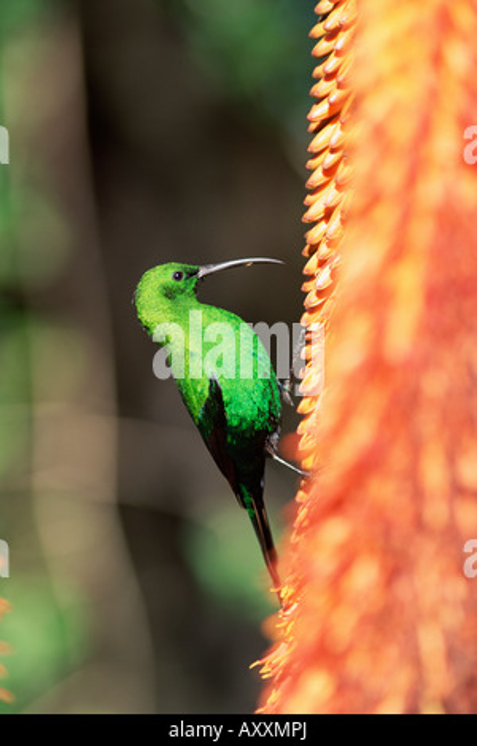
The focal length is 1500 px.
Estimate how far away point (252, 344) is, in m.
0.59
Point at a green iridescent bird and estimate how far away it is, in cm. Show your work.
Position in the image: (218, 379)
Endpoints: (174, 264), (279, 582)
Size in pixels = sqrt((279 - 174)**2 + (582 - 264)**2) = 335 px
Real size ~ 13.3 cm
Depth = focal length * real size / size in pixels = 1500 * 13.3 / 335 = 59.6 cm
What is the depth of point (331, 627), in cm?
36.7
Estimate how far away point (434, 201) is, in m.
0.36
